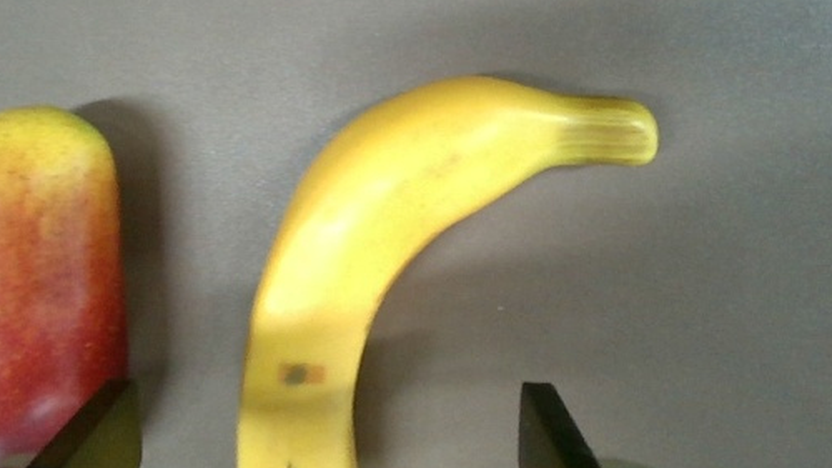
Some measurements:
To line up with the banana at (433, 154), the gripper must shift right.
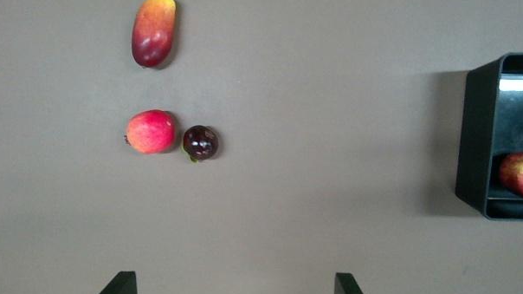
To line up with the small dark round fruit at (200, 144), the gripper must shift left.
